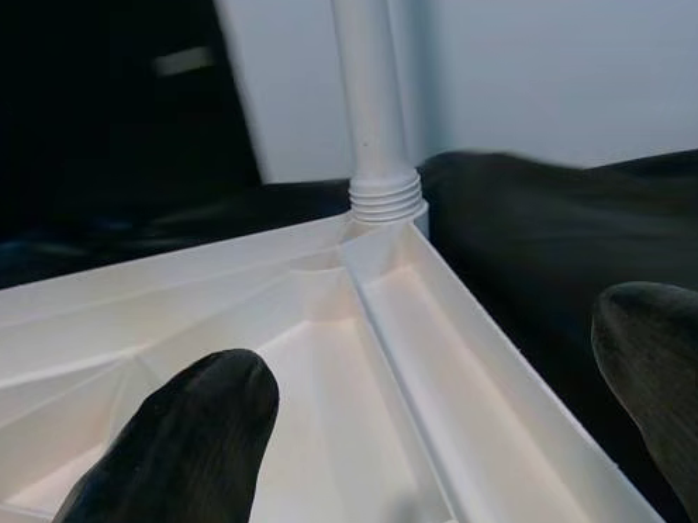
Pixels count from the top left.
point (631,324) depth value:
8.9 centimetres
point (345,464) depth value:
25.0 centimetres
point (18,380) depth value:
33.0 centimetres
